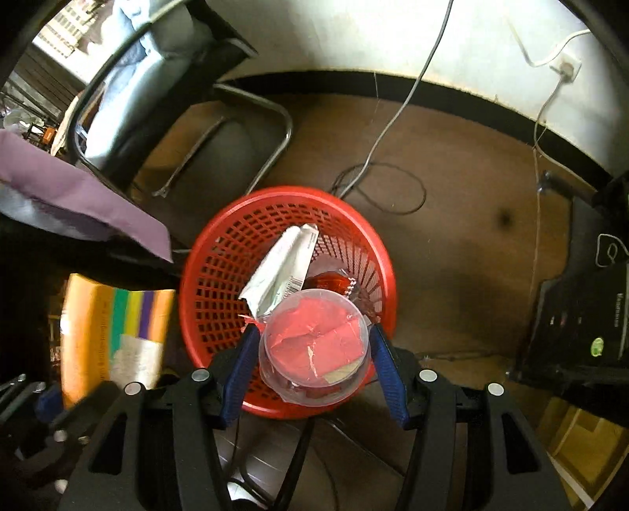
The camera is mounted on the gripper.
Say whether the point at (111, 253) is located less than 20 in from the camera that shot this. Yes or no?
yes
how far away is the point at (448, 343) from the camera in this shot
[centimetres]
50 cm
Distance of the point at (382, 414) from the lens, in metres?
0.52 m
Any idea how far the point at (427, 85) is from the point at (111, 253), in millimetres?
862 mm
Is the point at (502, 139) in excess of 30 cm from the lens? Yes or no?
yes
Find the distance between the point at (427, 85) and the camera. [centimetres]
53 cm
